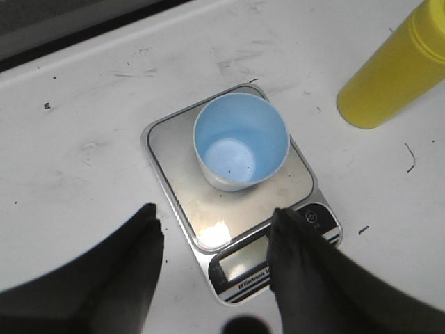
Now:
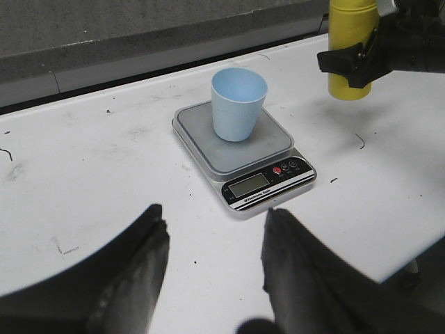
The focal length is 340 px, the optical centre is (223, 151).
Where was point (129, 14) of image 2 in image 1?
out of view
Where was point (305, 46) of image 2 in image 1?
out of view
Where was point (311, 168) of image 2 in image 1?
[337, 225]
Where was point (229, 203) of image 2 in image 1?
[217, 292]
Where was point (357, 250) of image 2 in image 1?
out of view
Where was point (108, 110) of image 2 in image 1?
[46, 105]
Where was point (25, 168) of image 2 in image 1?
out of view
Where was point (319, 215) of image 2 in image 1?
hidden
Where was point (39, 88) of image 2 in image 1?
out of view
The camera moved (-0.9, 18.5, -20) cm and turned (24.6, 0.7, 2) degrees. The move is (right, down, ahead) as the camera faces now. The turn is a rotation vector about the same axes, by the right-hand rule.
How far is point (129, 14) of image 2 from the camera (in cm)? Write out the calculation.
Match in image 1: out of view, so can't triangulate
Estimated depth ≈ 60.2 cm
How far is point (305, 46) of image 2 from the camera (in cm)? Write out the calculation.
Match in image 1: out of view, so can't triangulate
Estimated depth ≈ 78.1 cm
